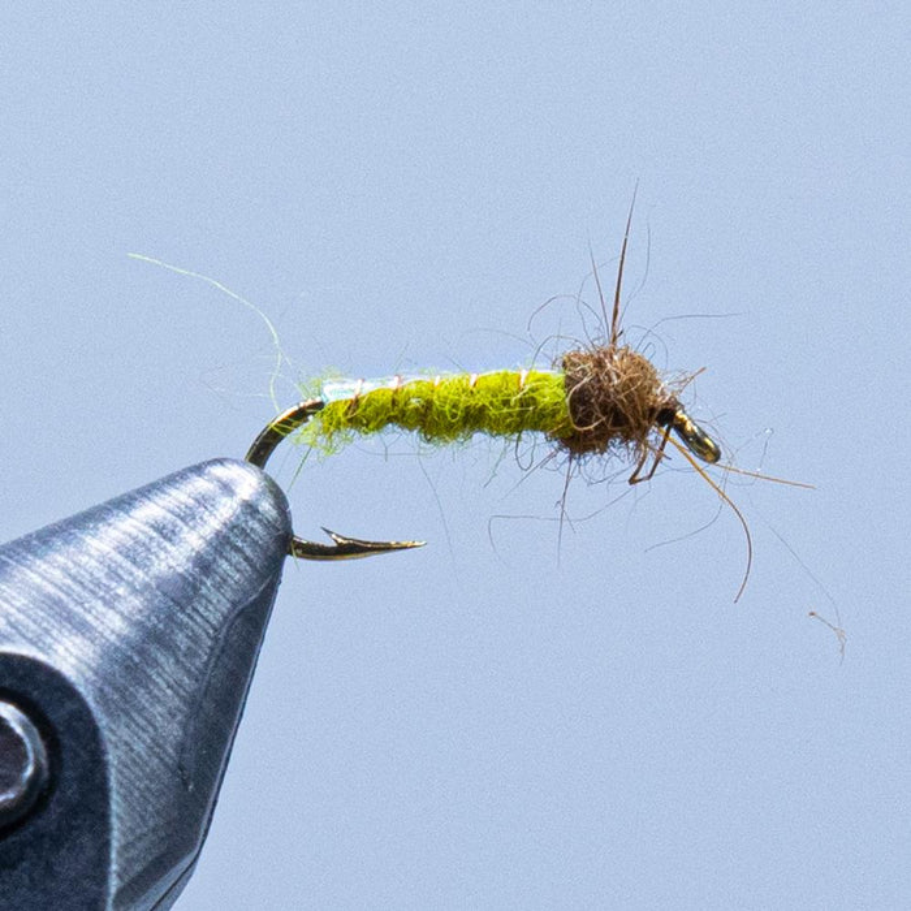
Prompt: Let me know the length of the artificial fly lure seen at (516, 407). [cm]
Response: 1.5 centimetres

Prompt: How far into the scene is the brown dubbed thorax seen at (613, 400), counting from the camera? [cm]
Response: 4.7 centimetres

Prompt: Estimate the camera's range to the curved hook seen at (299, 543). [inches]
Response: 1.8 inches

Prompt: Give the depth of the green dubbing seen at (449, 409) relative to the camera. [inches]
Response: 1.9 inches

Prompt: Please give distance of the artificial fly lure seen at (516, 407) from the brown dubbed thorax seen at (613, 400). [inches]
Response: 0.1 inches

